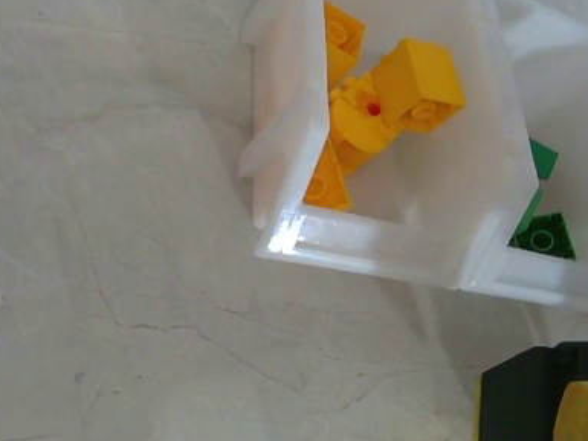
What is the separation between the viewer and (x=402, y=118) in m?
0.334

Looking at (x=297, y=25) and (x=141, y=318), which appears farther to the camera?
(x=297, y=25)

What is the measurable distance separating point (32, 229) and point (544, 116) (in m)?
0.353

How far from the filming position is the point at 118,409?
0.804 ft

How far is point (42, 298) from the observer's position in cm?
24.6

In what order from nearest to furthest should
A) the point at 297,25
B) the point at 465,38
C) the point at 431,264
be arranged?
the point at 297,25, the point at 431,264, the point at 465,38

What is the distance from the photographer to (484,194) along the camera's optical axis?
1.017ft

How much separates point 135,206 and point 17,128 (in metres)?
0.065

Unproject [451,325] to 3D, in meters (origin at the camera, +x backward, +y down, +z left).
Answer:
(-0.352, 0.060, -0.089)

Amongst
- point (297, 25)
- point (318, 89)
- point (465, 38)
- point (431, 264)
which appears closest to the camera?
point (318, 89)

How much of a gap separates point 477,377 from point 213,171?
18.7 cm

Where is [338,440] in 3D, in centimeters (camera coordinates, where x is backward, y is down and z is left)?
(-29.0, 10.4, -2.1)

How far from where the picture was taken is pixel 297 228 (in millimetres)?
272

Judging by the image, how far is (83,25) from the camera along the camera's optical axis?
30.5cm

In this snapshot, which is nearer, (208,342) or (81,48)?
(208,342)

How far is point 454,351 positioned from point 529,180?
0.106m

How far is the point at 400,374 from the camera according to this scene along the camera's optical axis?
323mm

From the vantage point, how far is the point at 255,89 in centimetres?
34.2

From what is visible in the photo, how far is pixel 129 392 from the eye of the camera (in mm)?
250

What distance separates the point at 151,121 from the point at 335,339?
0.479ft

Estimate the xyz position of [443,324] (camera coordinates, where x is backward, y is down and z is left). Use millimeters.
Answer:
(-350, 59, -84)

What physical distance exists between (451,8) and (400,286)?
166mm

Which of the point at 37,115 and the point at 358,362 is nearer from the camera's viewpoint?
the point at 37,115
